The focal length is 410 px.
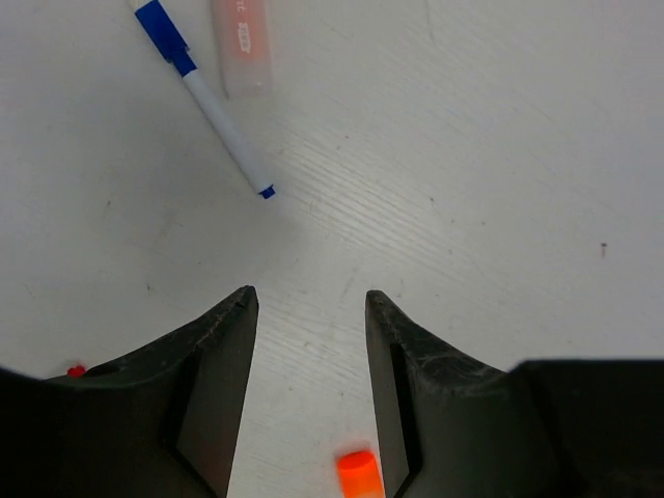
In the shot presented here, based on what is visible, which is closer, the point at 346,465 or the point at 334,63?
the point at 334,63

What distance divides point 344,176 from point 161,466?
182 mm

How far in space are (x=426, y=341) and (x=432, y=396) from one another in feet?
0.12

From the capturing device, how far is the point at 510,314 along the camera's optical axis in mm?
265

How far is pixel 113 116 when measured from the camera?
0.20 m

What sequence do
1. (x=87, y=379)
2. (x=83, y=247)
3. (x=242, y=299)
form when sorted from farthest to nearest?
(x=83, y=247) > (x=242, y=299) > (x=87, y=379)

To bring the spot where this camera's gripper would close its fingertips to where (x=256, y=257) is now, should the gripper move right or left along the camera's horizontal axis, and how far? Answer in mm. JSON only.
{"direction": "left", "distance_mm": 33}

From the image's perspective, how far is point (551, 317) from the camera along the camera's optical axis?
0.27m

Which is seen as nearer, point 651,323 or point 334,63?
point 334,63

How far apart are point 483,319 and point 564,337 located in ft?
0.21

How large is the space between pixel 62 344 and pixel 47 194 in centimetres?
8.4

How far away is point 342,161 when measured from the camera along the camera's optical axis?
22.6cm

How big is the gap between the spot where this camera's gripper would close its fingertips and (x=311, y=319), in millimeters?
98

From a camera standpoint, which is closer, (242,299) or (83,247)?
(242,299)

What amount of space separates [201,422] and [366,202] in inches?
6.59

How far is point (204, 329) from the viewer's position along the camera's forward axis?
4.04 inches

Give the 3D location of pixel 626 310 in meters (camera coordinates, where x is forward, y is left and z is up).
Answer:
(0.278, -0.209, -0.040)

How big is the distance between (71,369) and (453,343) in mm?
229

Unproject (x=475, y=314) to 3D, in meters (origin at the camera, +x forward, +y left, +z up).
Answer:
(0.261, -0.097, -0.040)

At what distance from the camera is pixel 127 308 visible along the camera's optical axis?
22.6cm

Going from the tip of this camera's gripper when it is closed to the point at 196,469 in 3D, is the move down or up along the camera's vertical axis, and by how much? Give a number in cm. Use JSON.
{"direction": "down", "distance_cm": 2.9}

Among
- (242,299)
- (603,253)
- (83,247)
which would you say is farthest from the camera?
(603,253)

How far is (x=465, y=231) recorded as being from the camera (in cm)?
24.7

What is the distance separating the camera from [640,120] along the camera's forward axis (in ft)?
0.81

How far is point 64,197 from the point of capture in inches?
8.18

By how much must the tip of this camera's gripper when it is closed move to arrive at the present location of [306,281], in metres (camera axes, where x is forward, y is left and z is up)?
(0.089, 0.005, 0.000)

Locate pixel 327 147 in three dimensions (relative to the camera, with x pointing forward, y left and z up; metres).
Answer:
(0.223, -0.002, 0.057)
